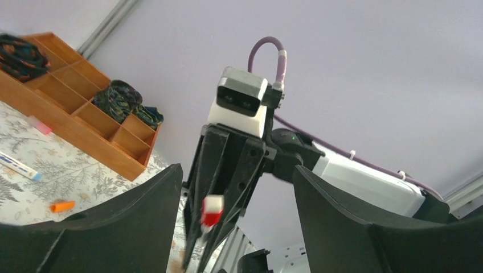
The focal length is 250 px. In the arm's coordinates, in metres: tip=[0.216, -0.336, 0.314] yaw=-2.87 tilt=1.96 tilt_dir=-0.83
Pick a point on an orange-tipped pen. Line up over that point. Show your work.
Orange-tipped pen: at (61, 207)
Going straight down, the gripper lands: below the image
Error right in the image ≈ -0.077 m
Error up in the image ≈ 0.186 m
Image right, in the arm's axes = (cos(yaw), sin(yaw)) = (cos(-2.87), sin(-2.87)) = (-0.963, -0.268)
Image up, in the arm's axes = (-sin(yaw), cos(yaw)) = (0.268, -0.963)
Move = error right × image right + error up × image up = -0.077 × (-0.963, -0.268) + 0.186 × (0.268, -0.963) = (0.124, -0.158) m
Goal = tip + move = (0.216, -0.336) + (0.124, -0.158) = (0.340, -0.494) m
Length of the move = √(0.124² + (-0.158)²) = 0.201 m
Already lined up (within 0.02 m)? 0.201 ≥ 0.02, so no
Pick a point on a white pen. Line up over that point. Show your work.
White pen: at (9, 162)
Going straight down, the gripper lands: below the image
Error right in the image ≈ -0.172 m
Error up in the image ≈ 0.190 m
Image right, in the arm's axes = (cos(yaw), sin(yaw)) = (cos(-2.87), sin(-2.87)) = (-0.963, -0.268)
Image up, in the arm's axes = (-sin(yaw), cos(yaw)) = (0.268, -0.963)
Move = error right × image right + error up × image up = -0.172 × (-0.963, -0.268) + 0.190 × (0.268, -0.963) = (0.217, -0.137) m
Goal = tip + move = (0.216, -0.336) + (0.217, -0.137) = (0.433, -0.473) m
Length of the move = √(0.217² + (-0.137)²) = 0.257 m
Already lined up (within 0.02 m)? 0.257 ≥ 0.02, so no
